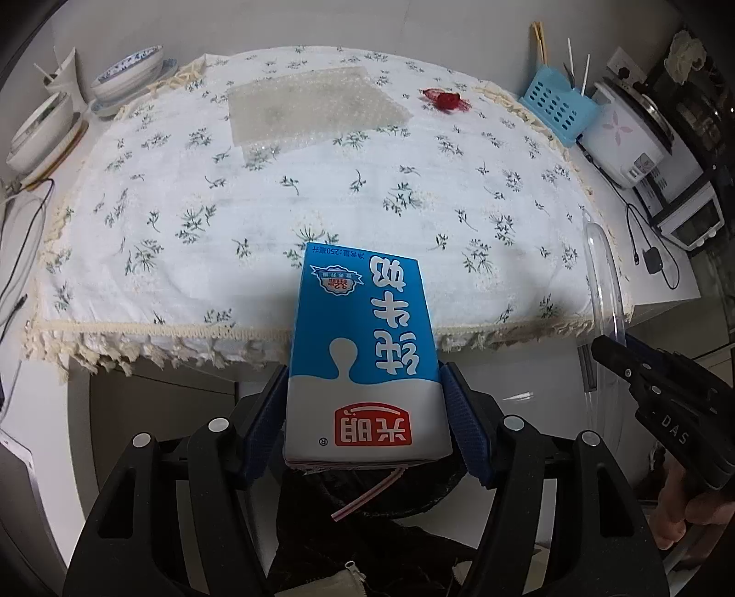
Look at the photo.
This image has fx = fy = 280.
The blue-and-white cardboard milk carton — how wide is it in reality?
Around 6.1 centimetres
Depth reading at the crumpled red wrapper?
Around 33.8 centimetres
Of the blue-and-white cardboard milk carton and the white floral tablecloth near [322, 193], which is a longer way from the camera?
The white floral tablecloth
